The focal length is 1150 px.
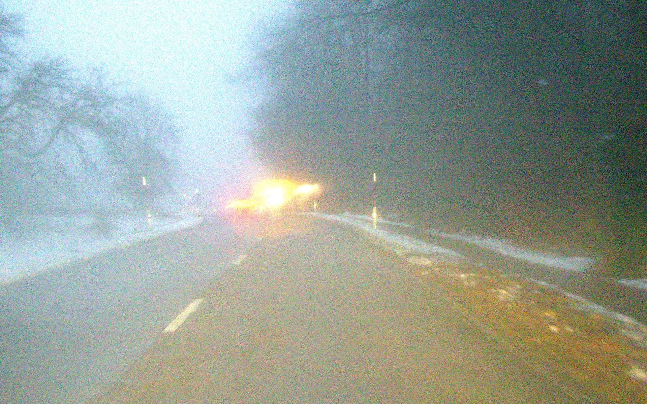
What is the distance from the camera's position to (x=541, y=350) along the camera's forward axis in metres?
11.5

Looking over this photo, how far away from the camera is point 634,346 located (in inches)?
431

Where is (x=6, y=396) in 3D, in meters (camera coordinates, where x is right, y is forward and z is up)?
(-2.40, 8.79, -1.51)

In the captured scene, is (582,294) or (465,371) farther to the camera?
(582,294)

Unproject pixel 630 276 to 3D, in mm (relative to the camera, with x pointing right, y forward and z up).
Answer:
(6219, 23222, -1567)

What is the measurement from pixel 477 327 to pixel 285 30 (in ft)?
85.4

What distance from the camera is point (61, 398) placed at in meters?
8.65

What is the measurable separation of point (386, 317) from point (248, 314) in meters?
1.70

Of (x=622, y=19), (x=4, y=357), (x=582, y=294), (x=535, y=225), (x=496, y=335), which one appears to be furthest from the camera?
(x=535, y=225)

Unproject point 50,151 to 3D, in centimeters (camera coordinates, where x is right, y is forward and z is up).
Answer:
(-1059, 4518, 181)

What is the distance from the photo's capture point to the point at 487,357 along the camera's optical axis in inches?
437

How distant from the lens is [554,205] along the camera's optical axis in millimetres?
33994

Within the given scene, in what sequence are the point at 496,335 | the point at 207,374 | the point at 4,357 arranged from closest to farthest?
the point at 207,374 → the point at 4,357 → the point at 496,335

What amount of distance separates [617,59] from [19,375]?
18191 millimetres

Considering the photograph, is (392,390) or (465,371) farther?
(465,371)

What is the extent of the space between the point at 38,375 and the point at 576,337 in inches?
215

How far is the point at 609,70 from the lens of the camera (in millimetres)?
24892

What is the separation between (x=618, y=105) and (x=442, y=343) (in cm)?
1384

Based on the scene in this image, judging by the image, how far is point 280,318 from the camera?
14.2 meters

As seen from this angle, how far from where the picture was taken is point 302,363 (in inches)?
411

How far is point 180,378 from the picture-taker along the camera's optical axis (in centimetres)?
959

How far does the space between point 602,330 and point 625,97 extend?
13.0 meters

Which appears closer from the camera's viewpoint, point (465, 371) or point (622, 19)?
point (465, 371)
